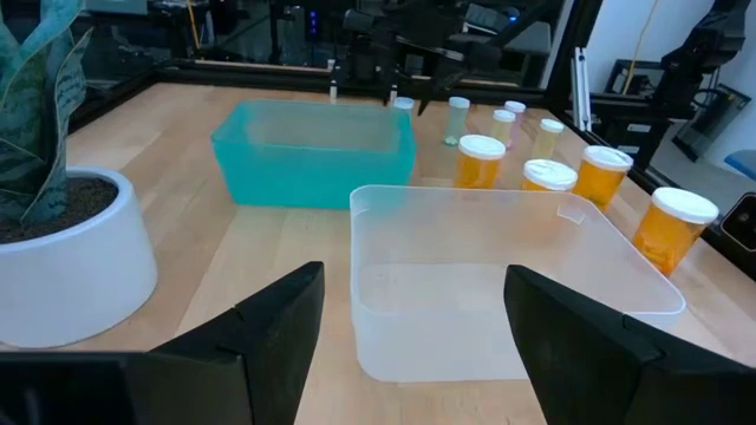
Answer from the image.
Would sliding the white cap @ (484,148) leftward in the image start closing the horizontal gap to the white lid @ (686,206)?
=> no
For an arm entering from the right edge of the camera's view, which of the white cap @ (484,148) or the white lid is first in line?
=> the white lid
